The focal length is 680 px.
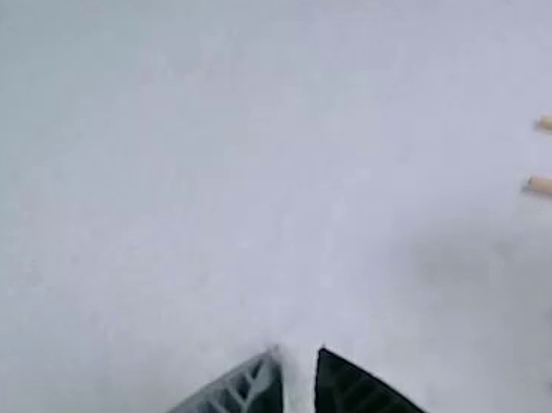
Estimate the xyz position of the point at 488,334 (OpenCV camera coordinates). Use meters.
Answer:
(0.075, 0.045, 0.233)

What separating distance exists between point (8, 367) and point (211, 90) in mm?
165

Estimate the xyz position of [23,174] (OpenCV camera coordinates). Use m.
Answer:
(-0.120, -0.015, 0.336)

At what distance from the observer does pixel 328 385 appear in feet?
0.408

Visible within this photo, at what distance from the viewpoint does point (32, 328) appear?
10.78 inches

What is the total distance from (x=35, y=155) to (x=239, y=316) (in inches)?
5.93

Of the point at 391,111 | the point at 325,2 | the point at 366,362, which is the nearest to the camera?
the point at 366,362

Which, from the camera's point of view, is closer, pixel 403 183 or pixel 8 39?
pixel 403 183

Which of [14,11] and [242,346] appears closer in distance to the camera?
[242,346]

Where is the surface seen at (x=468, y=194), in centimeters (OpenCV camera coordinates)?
(7.9, -0.5, 27.6)

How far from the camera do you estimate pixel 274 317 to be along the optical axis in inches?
10.04

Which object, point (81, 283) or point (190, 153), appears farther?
point (190, 153)

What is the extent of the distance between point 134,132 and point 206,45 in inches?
2.83

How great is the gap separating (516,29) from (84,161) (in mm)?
223

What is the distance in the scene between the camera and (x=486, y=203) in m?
0.271

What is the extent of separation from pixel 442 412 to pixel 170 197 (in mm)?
154

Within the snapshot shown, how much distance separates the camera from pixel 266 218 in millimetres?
289

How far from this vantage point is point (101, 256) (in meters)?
0.292

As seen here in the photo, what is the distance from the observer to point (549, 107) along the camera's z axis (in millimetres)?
300

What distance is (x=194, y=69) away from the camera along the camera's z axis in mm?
368

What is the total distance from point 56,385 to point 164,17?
23.4 centimetres

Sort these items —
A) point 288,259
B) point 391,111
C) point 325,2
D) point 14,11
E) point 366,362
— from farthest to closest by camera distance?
point 14,11 → point 325,2 → point 391,111 → point 288,259 → point 366,362

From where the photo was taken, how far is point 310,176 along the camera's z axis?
0.301 m
